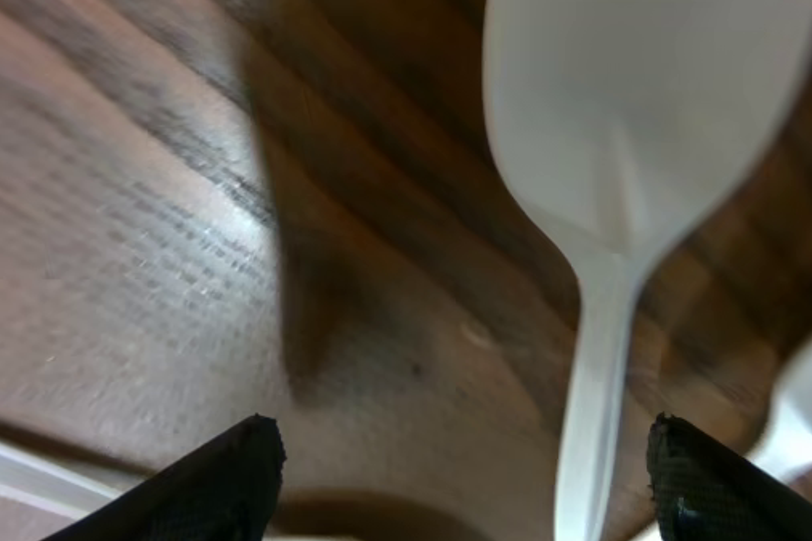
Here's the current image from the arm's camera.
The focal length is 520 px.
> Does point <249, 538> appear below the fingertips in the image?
Yes.
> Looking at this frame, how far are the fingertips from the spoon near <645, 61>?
Around 7.0 cm, I'd say.
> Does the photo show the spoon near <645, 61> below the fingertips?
No.
